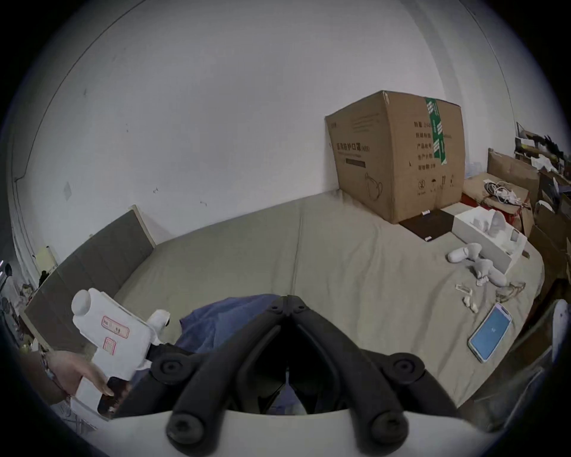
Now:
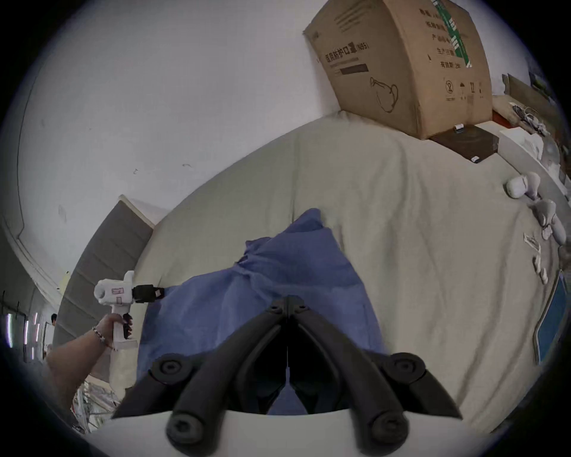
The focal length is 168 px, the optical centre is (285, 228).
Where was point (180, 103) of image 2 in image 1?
[214, 149]
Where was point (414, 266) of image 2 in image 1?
[368, 303]
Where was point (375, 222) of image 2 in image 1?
[348, 278]
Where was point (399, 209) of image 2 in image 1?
[364, 272]
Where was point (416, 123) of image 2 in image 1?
[390, 213]
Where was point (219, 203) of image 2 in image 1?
[232, 246]
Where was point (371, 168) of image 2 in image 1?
[351, 244]
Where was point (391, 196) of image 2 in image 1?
[361, 264]
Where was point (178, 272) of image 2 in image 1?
[191, 292]
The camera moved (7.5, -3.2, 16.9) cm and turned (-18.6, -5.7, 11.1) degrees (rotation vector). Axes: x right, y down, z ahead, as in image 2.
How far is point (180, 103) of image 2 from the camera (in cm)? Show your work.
Same point in image 1: (214, 149)
Lens distortion: too large to triangulate
Depth by eye ≈ 61.2 cm
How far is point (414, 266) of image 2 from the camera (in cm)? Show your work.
Same point in image 1: (368, 303)
Lens distortion: too large to triangulate
Depth by eye ≈ 17.9 cm
